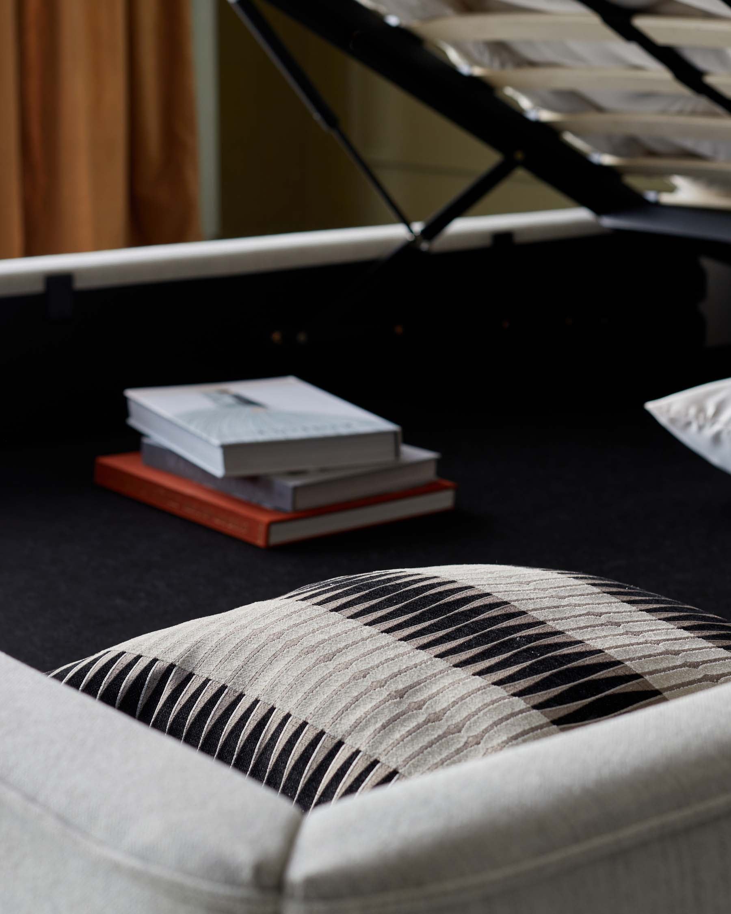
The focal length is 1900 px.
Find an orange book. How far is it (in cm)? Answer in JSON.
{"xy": [256, 514], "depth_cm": 175.8}
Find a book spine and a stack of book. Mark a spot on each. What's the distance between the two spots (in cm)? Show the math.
Book spine: pixel (184, 505), depth: about 182.1 cm
Stack of book: pixel (271, 462), depth: about 179.1 cm
Offset in the image plane: about 9.4 cm
Depth offset = 182.1 - 179.1 = 3.0 cm
Distance = sqrt(offset in the image plane^2 + depth offset^2) = sqrt(9.4^2 + 3.0^2) = 9.9 cm
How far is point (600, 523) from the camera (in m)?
1.835
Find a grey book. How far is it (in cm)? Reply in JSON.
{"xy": [303, 481], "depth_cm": 177.3}
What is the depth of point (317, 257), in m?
2.217
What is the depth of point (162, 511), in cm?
184.5
